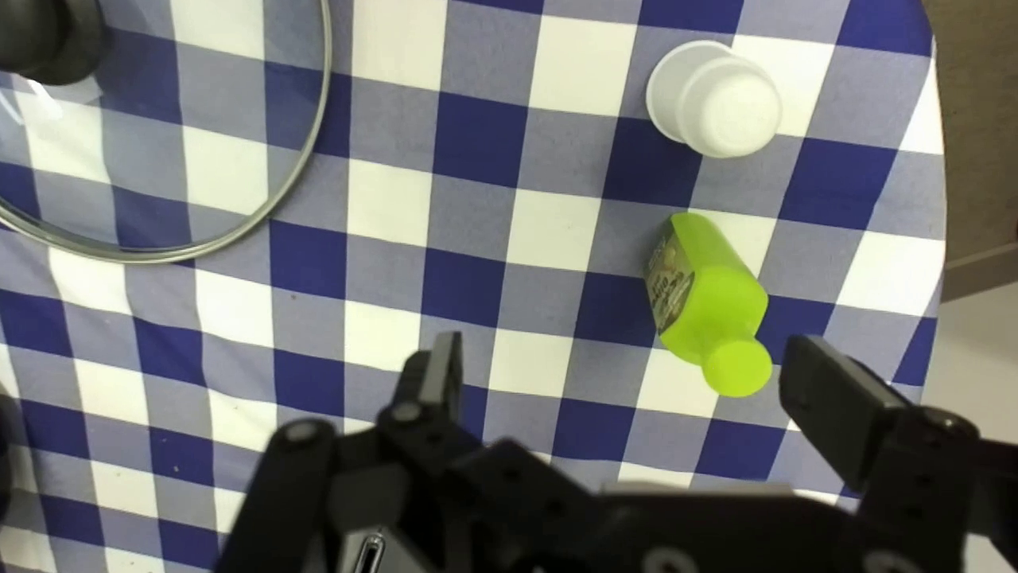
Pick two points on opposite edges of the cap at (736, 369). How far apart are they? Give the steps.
Physical size: about 2.1 cm
Endpoints: (735, 338), (737, 398)
Apparent size = sqrt((737 - 735)^2 + (398 - 338)^2) = 60 px
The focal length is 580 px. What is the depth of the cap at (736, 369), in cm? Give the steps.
Distance = focal length * physical size / apparent size = 580 * 2.1 / 60 = 20.3 cm
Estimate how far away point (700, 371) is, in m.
0.336
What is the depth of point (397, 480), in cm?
11.2
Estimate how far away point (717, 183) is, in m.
0.293
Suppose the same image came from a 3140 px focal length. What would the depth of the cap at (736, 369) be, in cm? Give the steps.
Distance = focal length * physical size / apparent size = 3140 * 2.1 / 60 = 109.9 cm
